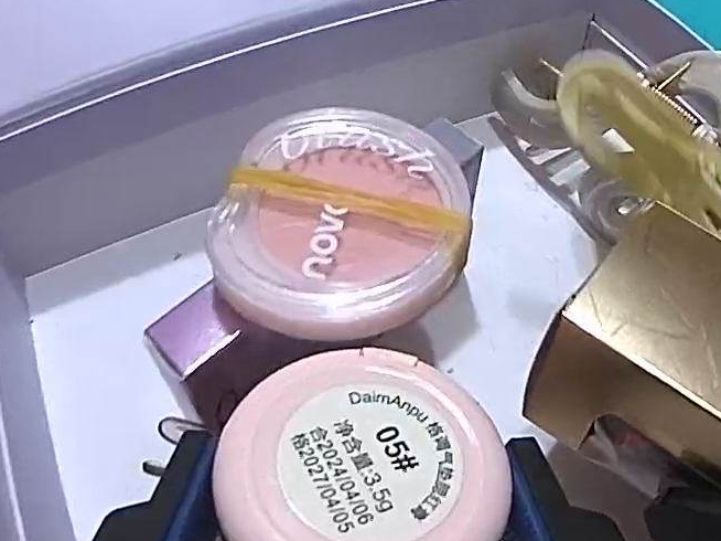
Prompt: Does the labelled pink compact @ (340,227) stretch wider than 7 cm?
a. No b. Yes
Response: a. No

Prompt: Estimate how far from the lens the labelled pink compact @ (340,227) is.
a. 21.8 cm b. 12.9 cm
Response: b. 12.9 cm

